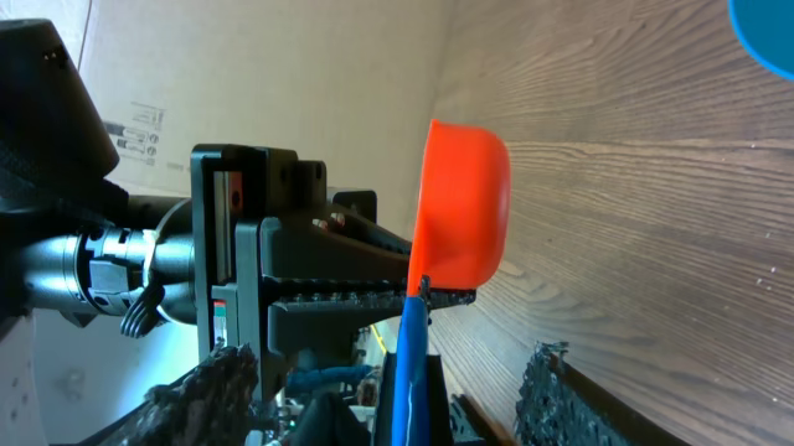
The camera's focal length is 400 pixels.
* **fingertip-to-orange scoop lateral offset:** 2.2 cm right
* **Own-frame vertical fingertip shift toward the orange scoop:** Up
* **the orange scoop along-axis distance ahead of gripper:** 4.6 cm
